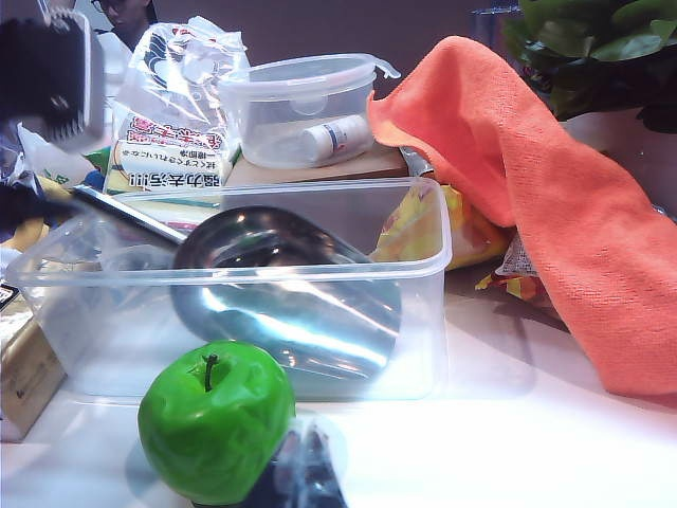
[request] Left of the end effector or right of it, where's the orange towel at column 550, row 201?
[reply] right
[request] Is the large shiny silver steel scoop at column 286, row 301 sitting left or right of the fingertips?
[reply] left
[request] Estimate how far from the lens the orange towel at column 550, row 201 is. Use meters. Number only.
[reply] 0.308
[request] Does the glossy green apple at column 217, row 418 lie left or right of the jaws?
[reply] left
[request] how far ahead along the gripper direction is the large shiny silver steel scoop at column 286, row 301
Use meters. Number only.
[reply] 0.166
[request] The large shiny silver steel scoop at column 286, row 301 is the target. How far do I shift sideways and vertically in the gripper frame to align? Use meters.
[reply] left 0.029, down 0.092
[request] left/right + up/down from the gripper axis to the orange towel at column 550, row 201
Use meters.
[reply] right 0.136, down 0.051
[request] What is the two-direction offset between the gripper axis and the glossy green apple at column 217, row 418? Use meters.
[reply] left 0.053, down 0.104
